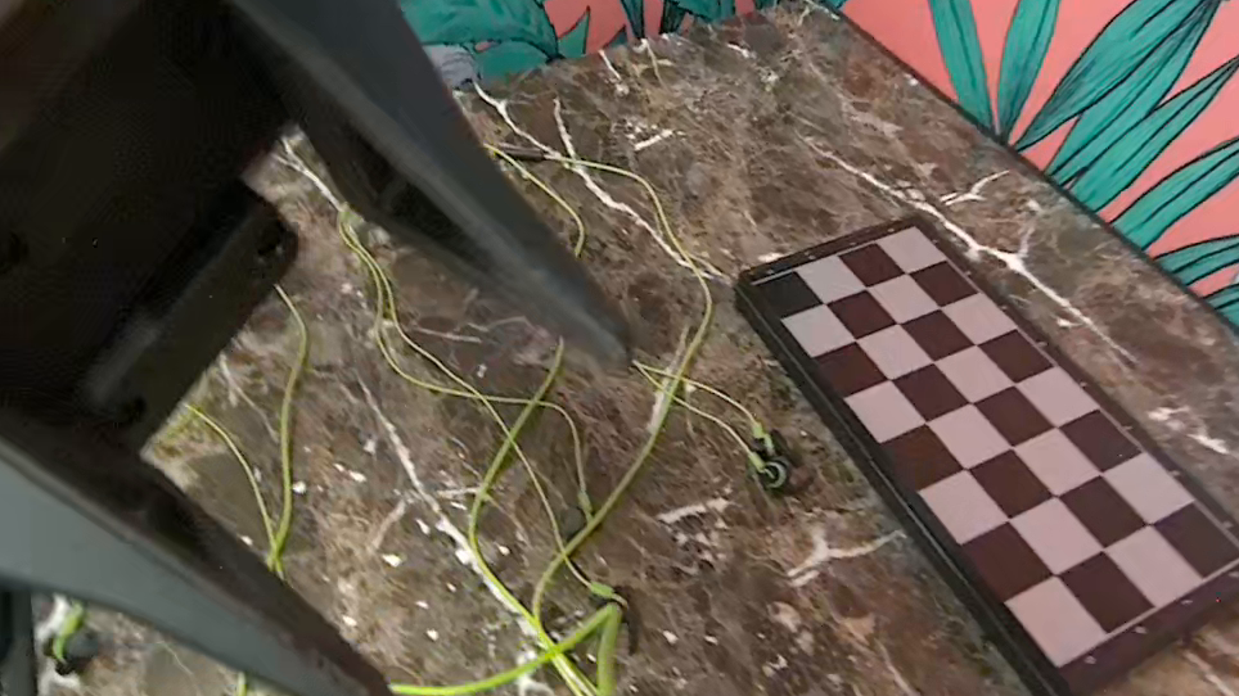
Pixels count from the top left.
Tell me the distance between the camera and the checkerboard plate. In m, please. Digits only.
0.463
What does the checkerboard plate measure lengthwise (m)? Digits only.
0.273
